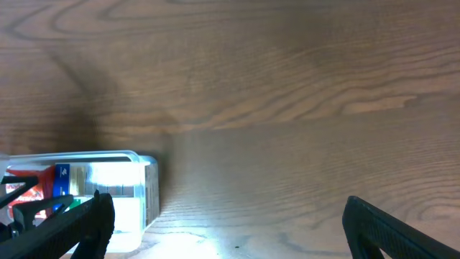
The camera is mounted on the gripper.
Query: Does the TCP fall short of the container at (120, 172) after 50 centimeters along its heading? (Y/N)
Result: N
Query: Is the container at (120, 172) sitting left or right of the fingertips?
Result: Left
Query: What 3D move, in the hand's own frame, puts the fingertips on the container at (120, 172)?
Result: 17.7 centimeters left / 15.0 centimeters down / 24.1 centimeters forward
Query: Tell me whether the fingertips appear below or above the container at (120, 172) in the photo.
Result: Below
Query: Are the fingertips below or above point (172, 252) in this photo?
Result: Above
